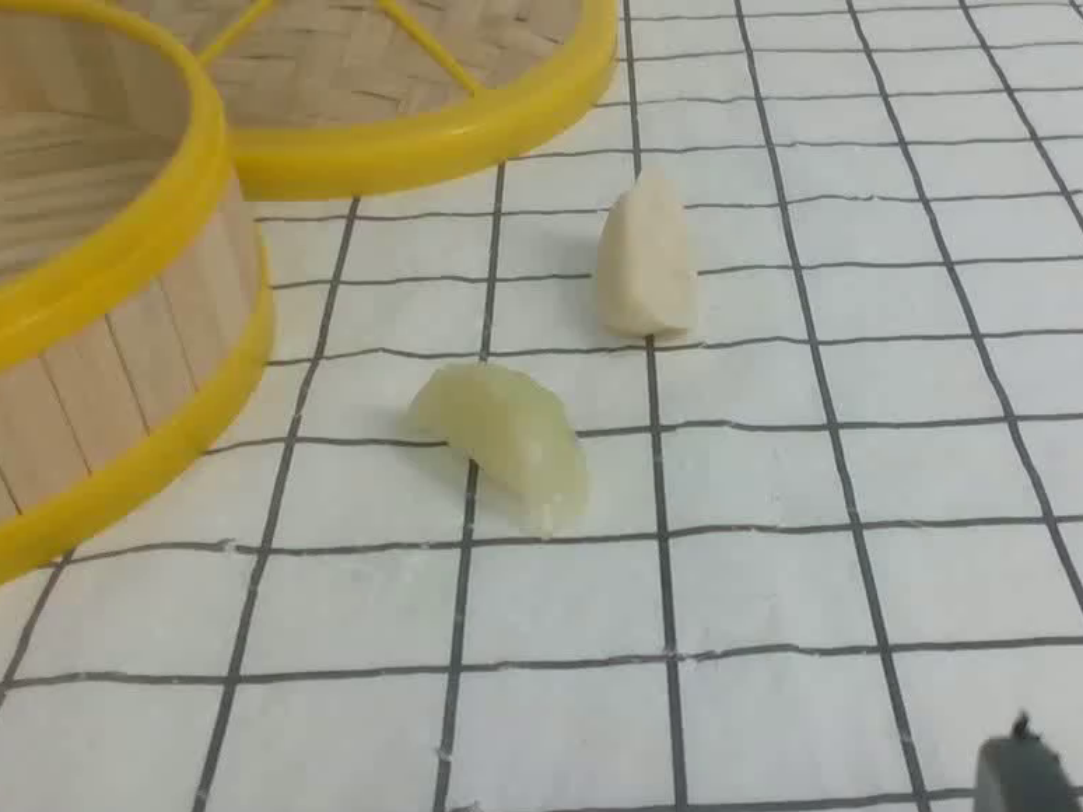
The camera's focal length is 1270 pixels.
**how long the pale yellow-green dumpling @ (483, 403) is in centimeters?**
5.1

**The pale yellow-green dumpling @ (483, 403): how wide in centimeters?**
2.6

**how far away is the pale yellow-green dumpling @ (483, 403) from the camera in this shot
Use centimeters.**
32.2

